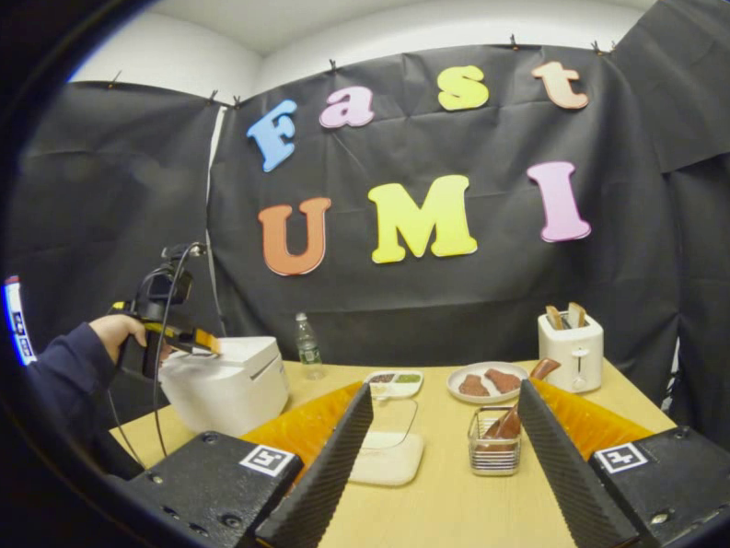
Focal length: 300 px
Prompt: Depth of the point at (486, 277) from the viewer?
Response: 0.863 meters

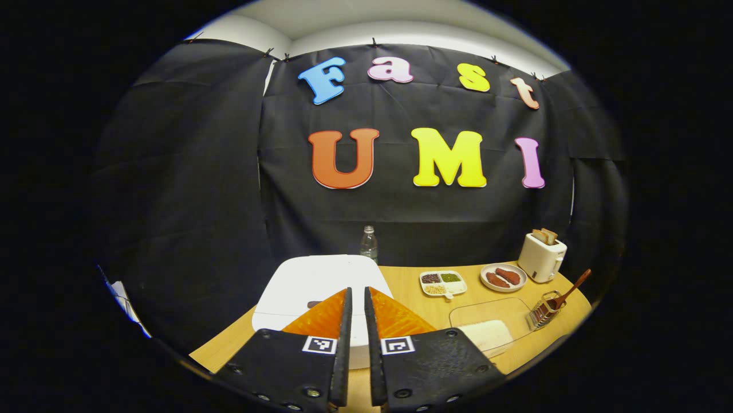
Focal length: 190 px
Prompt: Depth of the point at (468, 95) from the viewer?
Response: 0.594 meters

